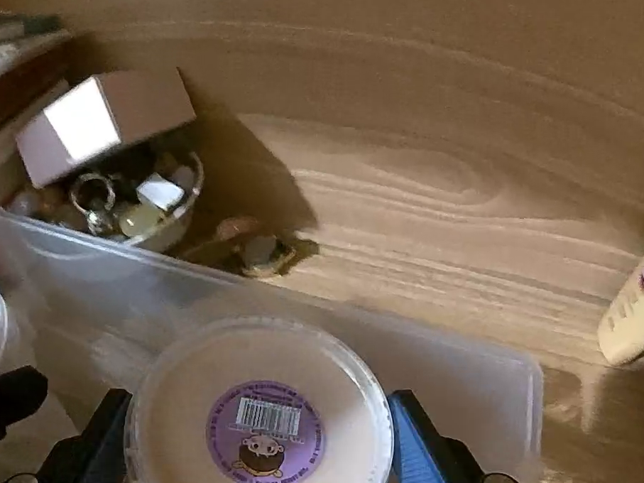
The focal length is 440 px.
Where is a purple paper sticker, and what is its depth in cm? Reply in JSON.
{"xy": [265, 432], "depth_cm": 10.6}
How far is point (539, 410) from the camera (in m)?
0.117
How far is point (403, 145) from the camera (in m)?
0.213
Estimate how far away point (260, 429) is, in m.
0.107
